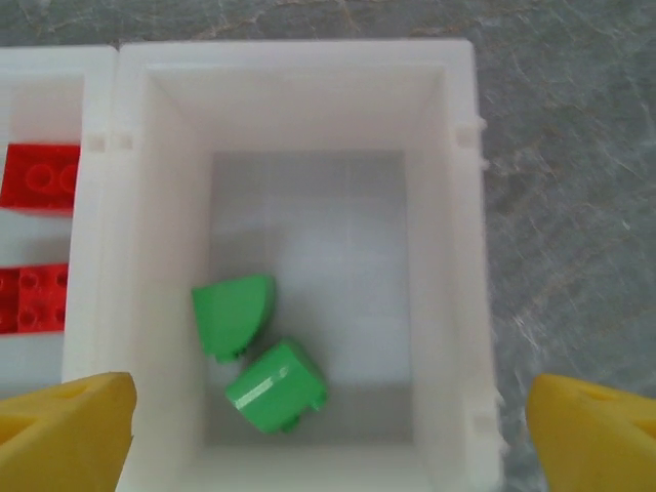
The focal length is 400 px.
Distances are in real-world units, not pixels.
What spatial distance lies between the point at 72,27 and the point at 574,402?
28.6cm

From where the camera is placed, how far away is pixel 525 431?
190 mm

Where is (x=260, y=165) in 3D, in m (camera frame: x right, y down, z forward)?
(-0.036, -0.039, 0.204)

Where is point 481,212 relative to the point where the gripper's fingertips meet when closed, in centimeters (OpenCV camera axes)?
(4.7, -4.5, 3.3)

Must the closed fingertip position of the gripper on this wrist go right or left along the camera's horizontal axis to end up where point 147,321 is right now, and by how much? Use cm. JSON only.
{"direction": "left", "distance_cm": 6.2}

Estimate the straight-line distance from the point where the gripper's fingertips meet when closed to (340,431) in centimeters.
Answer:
11.0

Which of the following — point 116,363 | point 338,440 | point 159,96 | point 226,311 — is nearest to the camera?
point 116,363

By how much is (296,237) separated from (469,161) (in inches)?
3.87

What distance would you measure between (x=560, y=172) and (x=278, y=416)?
0.601ft

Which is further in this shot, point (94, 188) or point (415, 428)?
point (415, 428)

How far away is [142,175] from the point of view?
0.132 m

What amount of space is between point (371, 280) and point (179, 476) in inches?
4.57

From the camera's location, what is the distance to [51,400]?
75mm

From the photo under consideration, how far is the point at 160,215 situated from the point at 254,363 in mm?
69

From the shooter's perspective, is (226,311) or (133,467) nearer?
(133,467)

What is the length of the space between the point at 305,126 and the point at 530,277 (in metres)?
0.133

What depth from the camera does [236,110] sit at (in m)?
0.157

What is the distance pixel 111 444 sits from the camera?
8.4 centimetres

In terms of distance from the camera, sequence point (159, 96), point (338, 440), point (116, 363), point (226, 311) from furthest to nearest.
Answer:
1. point (338, 440)
2. point (226, 311)
3. point (159, 96)
4. point (116, 363)

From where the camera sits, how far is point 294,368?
0.162 meters

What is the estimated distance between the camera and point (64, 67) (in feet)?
0.438

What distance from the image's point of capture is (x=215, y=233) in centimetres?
20.1

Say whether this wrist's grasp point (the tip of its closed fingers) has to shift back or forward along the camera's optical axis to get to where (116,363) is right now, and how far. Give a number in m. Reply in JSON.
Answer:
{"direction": "forward", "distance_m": 0.026}

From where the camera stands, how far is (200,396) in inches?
7.19

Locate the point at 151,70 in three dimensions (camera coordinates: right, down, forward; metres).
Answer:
(-0.061, -0.058, 0.133)

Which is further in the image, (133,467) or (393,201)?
(393,201)

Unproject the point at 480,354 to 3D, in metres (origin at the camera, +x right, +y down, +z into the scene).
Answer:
(0.044, 0.033, 0.120)
